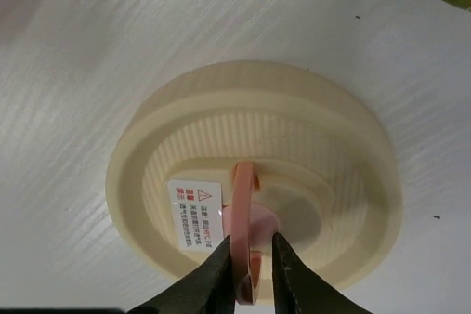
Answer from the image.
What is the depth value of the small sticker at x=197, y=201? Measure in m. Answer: 0.136 metres
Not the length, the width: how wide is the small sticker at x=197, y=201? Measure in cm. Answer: 2.0 centimetres
